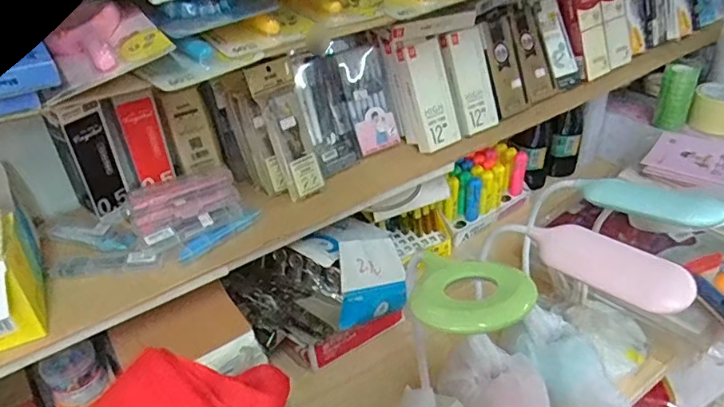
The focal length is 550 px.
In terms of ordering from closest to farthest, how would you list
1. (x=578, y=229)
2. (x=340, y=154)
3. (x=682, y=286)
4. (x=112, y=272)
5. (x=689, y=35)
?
(x=682, y=286) → (x=578, y=229) → (x=112, y=272) → (x=340, y=154) → (x=689, y=35)

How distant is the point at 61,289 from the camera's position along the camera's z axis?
593mm

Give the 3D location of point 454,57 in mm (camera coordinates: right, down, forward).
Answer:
(135, -215, 808)

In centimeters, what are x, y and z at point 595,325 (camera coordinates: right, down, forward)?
(31.2, 16.4, 73.5)

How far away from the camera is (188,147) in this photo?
27.38 inches

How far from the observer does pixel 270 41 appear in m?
0.552

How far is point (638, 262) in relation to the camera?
1.452 ft

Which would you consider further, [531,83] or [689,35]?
[689,35]

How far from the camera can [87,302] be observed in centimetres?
58.3

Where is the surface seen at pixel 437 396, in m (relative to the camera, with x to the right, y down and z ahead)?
(0.080, 0.205, 0.585)

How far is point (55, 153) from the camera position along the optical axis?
654mm

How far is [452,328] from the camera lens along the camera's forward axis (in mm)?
352

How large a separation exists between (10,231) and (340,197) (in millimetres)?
368

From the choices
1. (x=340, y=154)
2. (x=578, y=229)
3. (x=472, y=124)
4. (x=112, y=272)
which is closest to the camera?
(x=578, y=229)

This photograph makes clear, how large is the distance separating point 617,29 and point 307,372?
2.670 ft

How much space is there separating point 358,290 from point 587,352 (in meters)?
0.284

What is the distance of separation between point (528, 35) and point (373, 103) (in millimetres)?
323

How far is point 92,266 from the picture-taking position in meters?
0.612

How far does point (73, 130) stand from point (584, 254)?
0.532 metres

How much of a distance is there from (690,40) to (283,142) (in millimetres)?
939

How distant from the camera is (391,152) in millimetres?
790

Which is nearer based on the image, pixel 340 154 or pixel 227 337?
pixel 227 337
